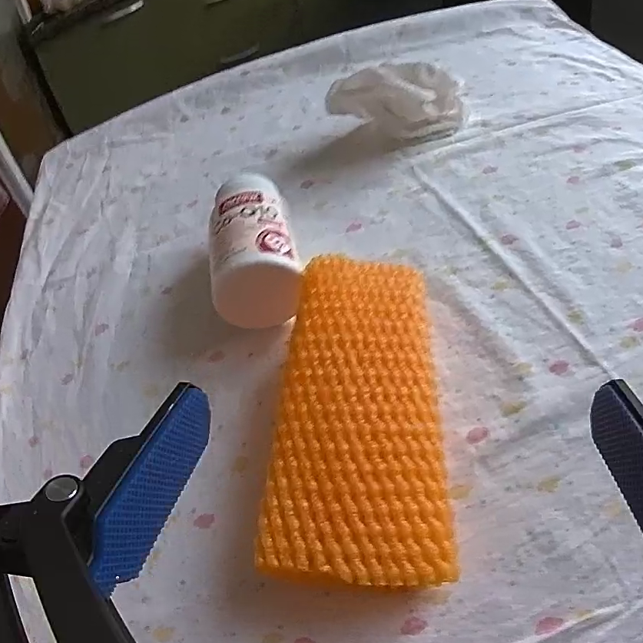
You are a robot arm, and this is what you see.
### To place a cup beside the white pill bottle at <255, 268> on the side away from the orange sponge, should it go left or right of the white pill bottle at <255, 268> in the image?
left

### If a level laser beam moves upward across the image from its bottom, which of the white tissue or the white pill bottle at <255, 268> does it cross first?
the white pill bottle

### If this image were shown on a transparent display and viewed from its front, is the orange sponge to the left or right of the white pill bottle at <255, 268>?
right

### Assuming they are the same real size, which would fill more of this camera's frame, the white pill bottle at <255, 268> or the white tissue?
the white pill bottle

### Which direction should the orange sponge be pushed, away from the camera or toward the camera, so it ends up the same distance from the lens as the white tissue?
away from the camera

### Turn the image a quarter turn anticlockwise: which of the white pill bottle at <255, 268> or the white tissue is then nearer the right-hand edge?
the white pill bottle

